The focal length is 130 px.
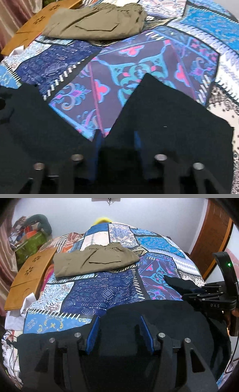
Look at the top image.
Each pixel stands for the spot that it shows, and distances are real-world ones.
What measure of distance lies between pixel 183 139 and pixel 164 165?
8.6 cm

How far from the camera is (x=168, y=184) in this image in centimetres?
5.1

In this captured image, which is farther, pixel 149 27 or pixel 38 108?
pixel 149 27

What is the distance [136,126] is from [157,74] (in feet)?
0.297

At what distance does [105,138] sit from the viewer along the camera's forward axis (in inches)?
4.78

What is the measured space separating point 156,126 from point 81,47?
24.9 cm

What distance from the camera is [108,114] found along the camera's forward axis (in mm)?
145

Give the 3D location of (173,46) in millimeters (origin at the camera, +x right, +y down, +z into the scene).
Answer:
(95, -89, 194)

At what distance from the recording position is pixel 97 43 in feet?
0.952

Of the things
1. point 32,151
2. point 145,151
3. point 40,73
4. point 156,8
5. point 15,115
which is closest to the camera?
point 145,151

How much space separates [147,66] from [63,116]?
14.0cm

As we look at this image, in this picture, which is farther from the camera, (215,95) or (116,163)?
(215,95)

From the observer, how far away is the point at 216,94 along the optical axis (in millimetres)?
169

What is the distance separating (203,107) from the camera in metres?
0.163

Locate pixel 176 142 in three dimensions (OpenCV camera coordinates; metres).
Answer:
(0.068, 0.053, 0.132)

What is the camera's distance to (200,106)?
16.3 centimetres

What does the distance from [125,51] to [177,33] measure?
0.110 metres

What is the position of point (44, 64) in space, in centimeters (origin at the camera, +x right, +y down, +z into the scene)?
(-16.9, -7.6, 24.7)

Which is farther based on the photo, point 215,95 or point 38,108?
point 215,95

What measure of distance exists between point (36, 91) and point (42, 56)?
0.563ft

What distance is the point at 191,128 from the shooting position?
14.3 cm

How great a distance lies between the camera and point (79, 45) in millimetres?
285

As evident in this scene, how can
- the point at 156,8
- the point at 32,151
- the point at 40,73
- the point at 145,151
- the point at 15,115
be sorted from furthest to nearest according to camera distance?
the point at 156,8 → the point at 40,73 → the point at 15,115 → the point at 32,151 → the point at 145,151
